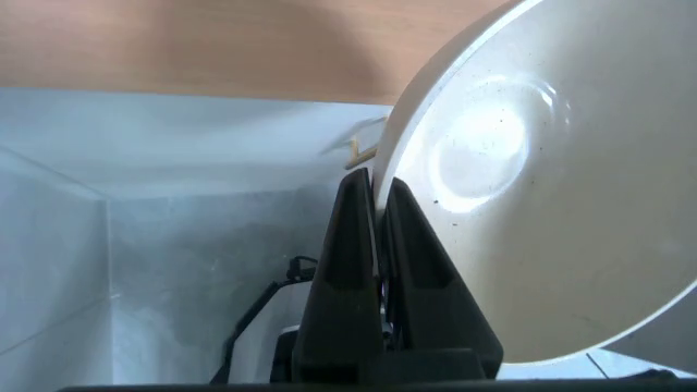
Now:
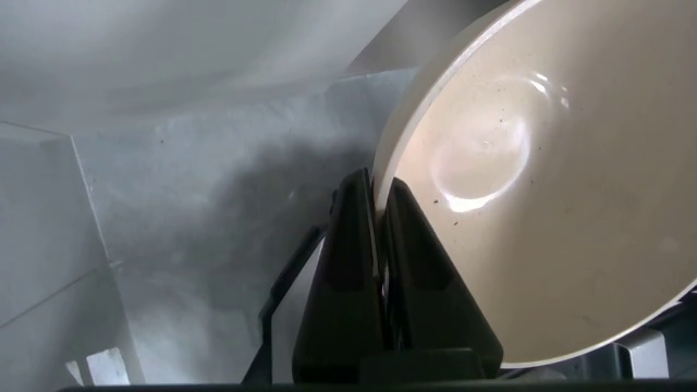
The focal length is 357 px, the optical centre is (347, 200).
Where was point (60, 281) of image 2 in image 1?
[86, 301]
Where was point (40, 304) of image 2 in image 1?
[77, 313]
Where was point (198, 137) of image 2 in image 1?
[199, 209]
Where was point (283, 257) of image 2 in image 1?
[245, 307]
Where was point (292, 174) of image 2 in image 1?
[262, 244]
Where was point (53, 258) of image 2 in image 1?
[86, 283]
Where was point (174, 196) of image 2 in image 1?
[172, 249]
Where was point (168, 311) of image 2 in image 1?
[145, 341]
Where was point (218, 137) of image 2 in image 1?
[213, 211]
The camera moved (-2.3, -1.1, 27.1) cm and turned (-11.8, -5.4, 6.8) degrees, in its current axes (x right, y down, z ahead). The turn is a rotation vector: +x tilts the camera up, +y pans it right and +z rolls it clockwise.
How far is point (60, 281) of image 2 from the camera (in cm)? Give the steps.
Match in image 1: (86, 301)
Lens distortion: small
With the camera's turn undone = (86, 301) rotated by (11.8, 5.4, -6.8) degrees = (152, 247)
Parallax in x = 152 − 60 = 92 px
Pixels from centre = 152 − 347 = -195 px
Depth = (focal length × move right − pixels from centre × move ahead) / parallax = (357 × (-2.3) − (-195) × 27.1) / 92 = (-821.1 − (-5284.5)) / 92 = 4463.4 / 92 = 48.5 cm
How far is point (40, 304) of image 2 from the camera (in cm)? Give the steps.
Match in image 1: (77, 313)
Lens distortion: small
With the camera's turn undone = (77, 313) rotated by (11.8, 5.4, -6.8) degrees = (147, 257)
Parallax in x = 147 − 40 = 107 px
Pixels from centre = 147 − 347 = -200 px
Depth = (focal length × move right − pixels from centre × move ahead) / parallax = (357 × (-2.3) − (-200) × 27.1) / 107 = (-821.1 − (-5420)) / 107 = 4598.9 / 107 = 43.0 cm
